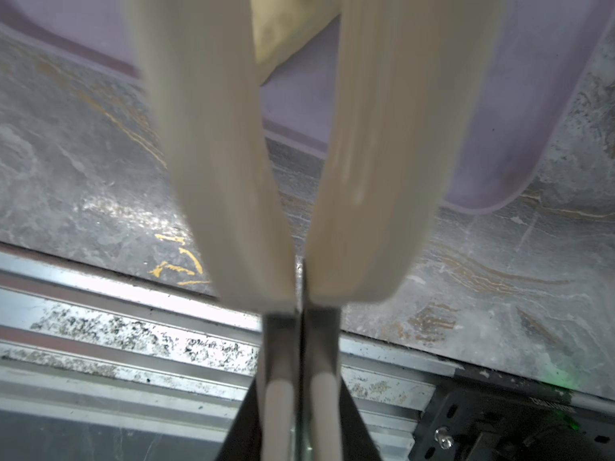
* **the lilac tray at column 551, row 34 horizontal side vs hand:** Right.
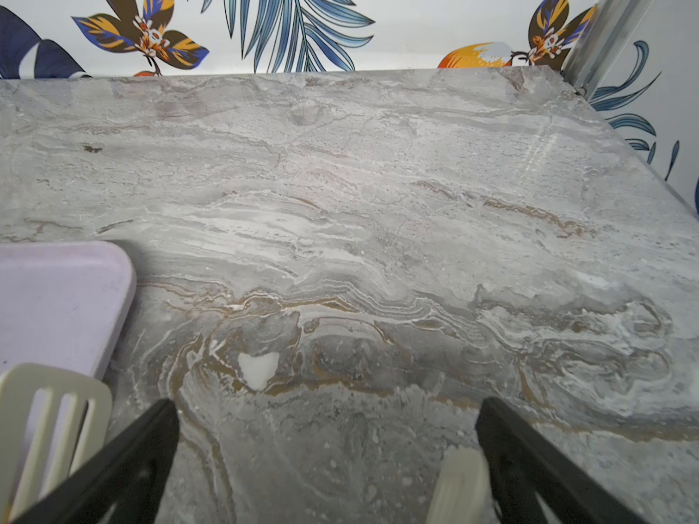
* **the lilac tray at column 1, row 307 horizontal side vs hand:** Left.
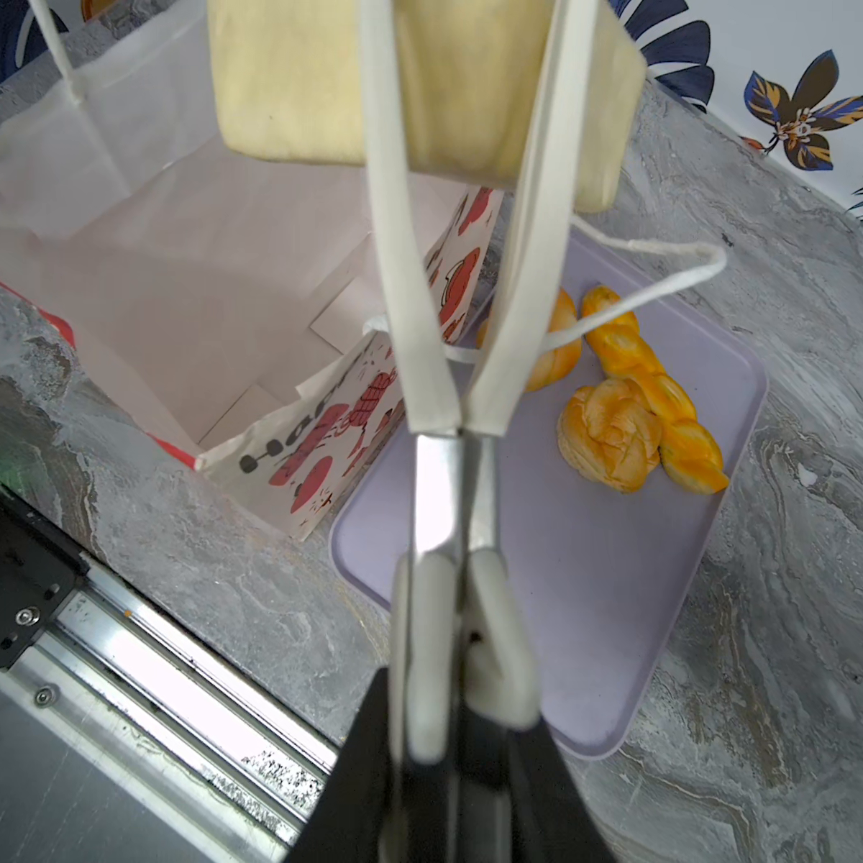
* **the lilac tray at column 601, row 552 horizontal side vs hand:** Right.
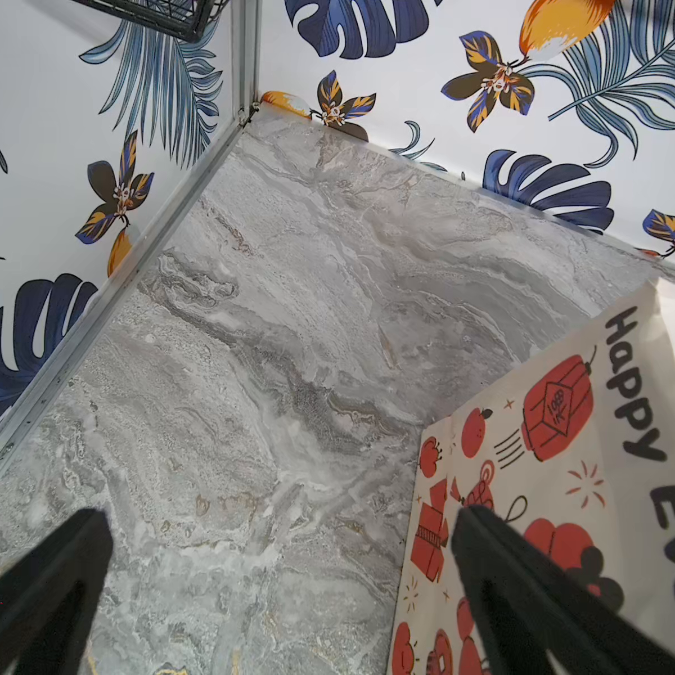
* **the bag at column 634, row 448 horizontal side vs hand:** Right.
